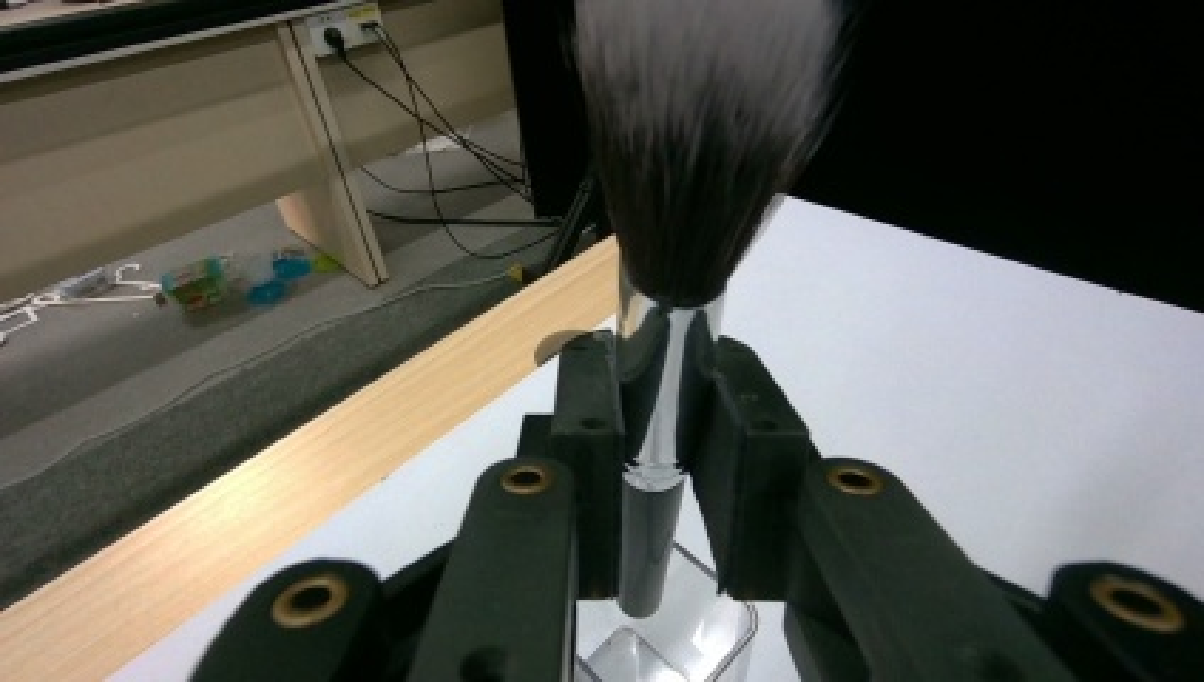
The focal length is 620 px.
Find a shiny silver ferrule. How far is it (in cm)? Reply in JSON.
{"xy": [665, 333], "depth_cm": 8.3}
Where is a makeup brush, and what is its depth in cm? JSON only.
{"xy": [705, 72], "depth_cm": 6.1}
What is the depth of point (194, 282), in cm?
162.7
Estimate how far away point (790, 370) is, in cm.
36.9
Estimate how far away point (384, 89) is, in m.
1.46
